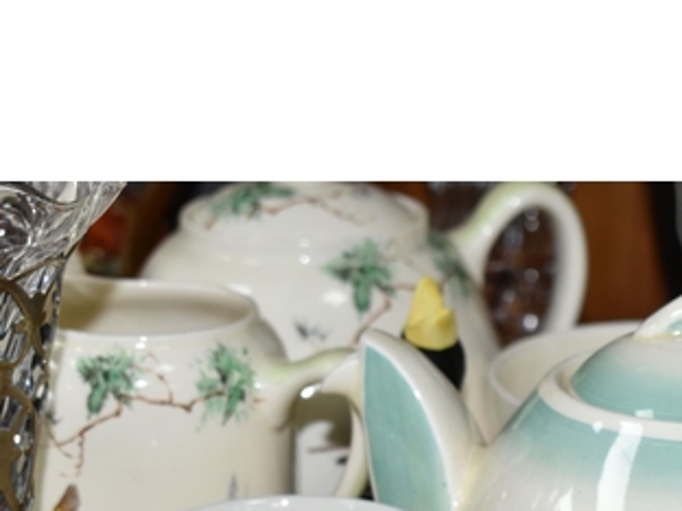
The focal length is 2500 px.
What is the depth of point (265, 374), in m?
0.772
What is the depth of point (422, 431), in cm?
73.8
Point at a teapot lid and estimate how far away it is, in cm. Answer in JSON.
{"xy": [300, 212], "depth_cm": 83.2}
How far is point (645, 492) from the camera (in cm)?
68.6
